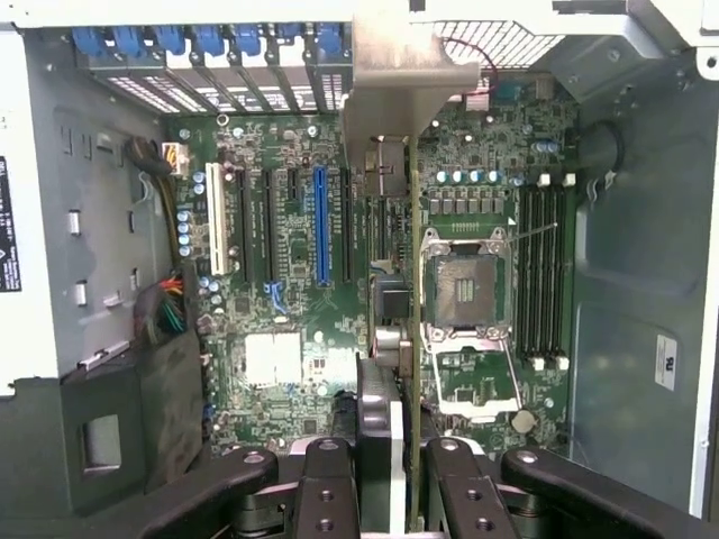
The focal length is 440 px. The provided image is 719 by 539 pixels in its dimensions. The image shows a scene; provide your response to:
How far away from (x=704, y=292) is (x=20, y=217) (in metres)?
0.335

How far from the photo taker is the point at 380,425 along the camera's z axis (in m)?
0.113

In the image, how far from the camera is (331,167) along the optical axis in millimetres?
349

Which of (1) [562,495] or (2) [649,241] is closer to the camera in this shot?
(1) [562,495]

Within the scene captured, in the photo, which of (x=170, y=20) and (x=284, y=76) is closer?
(x=170, y=20)

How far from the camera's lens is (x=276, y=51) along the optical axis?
0.778 ft

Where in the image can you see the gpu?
(412, 282)

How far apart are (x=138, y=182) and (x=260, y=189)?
0.087 m

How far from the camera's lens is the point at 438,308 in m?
0.362

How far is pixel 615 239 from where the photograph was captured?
0.307 meters

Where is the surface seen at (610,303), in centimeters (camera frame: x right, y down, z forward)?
(18.0, 2.1, 31.3)

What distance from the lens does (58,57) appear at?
222mm

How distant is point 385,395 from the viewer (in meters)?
0.123

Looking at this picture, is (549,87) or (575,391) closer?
(549,87)

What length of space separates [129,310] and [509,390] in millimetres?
300

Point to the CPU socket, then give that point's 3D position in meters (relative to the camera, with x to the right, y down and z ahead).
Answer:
[463, 286], at (0.085, 0.010, 0.361)

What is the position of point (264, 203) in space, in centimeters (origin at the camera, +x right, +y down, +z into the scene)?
(-7.4, -5.6, 34.7)

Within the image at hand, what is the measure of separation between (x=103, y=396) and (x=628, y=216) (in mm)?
335

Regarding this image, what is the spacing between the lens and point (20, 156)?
0.671 feet
